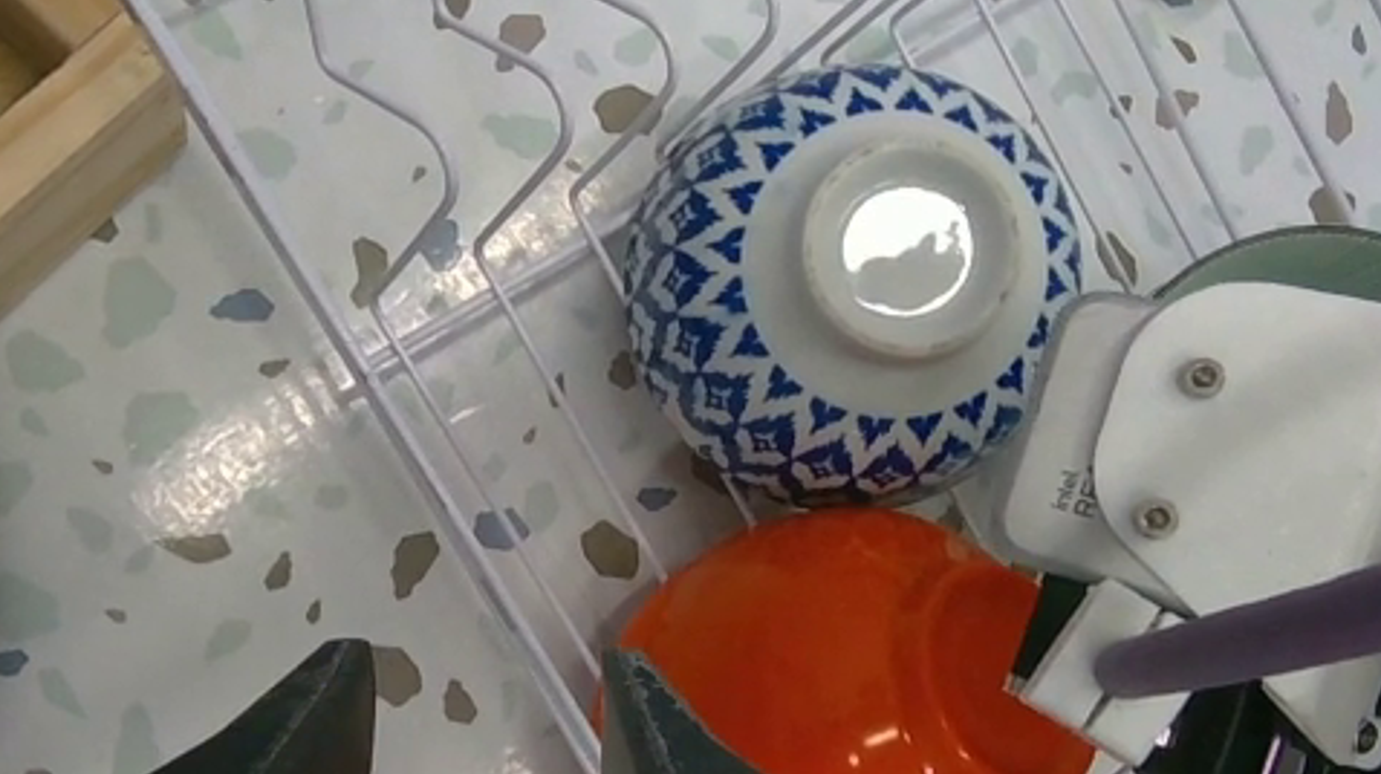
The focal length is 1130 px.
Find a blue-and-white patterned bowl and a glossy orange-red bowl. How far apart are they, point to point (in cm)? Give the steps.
Blue-and-white patterned bowl: at (853, 255), depth ≈ 24.9 cm
Glossy orange-red bowl: at (839, 639), depth ≈ 23.6 cm
Difference in the image plane ≈ 8.4 cm
Depth difference = 24.9 - 23.6 = 1.3 cm
Total distance = √(difference in the image plane² + depth difference²) = √(8.4² + 1.3²) = 8.5 cm
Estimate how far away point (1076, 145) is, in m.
0.37
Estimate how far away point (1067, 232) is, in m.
0.27
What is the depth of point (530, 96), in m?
0.33
